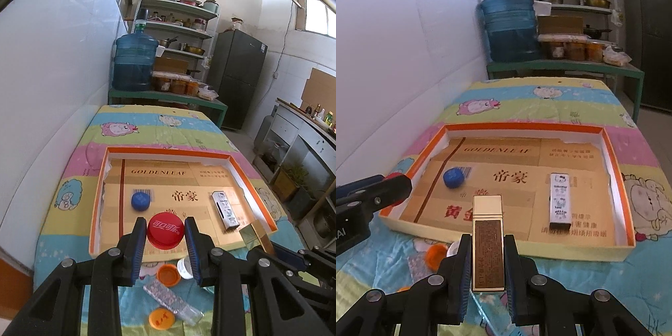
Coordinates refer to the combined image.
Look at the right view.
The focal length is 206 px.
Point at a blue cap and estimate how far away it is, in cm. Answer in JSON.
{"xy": [453, 177], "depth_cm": 28.9}
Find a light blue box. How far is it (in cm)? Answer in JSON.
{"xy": [506, 335], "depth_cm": 14.4}
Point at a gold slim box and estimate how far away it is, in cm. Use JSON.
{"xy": [488, 245], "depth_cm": 11.3}
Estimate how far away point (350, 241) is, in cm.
7.8
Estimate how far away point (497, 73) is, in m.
0.956
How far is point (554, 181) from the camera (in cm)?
25.8
